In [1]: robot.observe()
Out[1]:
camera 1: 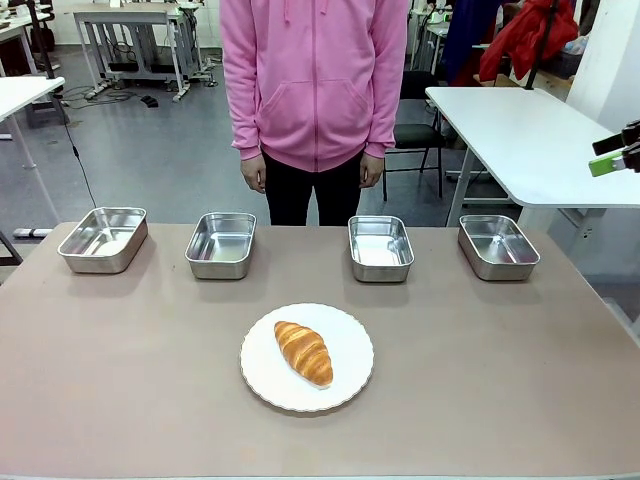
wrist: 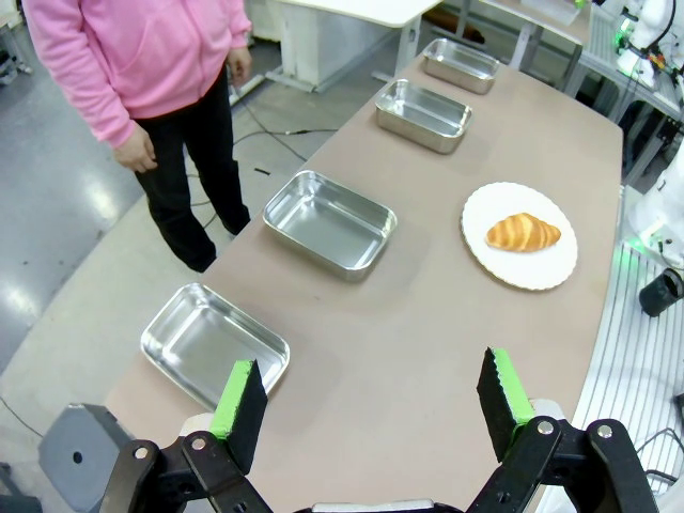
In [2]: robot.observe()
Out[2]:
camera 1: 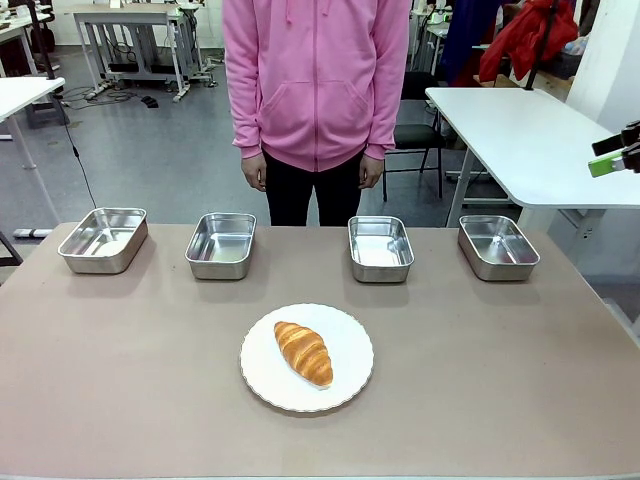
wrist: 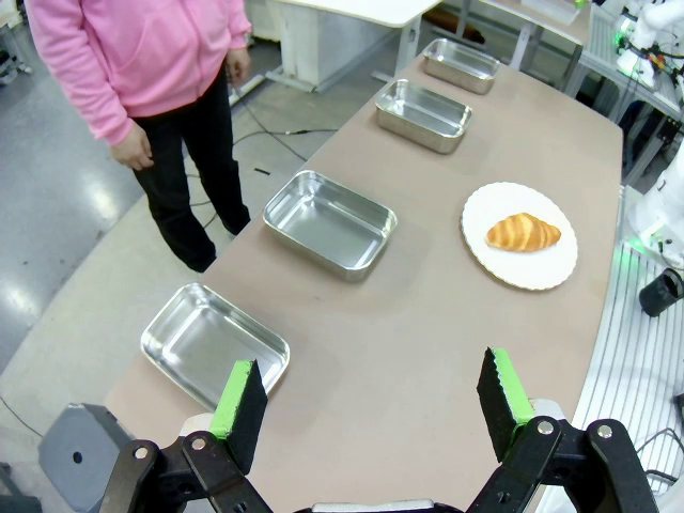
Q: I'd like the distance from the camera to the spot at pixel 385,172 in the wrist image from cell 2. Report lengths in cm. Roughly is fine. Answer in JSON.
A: {"value_cm": 70}
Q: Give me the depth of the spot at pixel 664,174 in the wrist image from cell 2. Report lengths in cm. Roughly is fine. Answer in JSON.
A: {"value_cm": 73}
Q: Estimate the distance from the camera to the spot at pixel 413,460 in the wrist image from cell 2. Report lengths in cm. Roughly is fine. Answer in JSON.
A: {"value_cm": 45}
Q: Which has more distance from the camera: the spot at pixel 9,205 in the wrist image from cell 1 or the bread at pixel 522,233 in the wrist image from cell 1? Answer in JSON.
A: {"value": "spot at pixel 9,205 in the wrist image from cell 1"}
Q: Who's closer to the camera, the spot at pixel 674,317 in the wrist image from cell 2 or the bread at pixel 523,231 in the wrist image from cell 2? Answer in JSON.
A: {"value": "bread at pixel 523,231 in the wrist image from cell 2"}
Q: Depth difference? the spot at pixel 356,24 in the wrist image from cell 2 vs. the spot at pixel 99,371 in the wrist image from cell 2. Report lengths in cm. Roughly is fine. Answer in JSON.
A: {"value_cm": 76}
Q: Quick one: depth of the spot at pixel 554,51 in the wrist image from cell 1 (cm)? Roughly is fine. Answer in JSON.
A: {"value_cm": 279}
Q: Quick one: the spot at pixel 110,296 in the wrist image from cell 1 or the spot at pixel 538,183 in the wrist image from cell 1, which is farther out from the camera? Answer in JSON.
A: {"value": "spot at pixel 110,296 in the wrist image from cell 1"}
